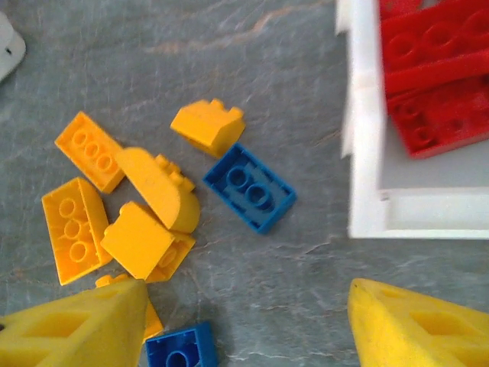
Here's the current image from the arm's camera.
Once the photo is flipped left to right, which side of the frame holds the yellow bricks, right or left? right
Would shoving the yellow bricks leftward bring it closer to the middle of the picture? no
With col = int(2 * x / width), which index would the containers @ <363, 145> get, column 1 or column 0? column 1
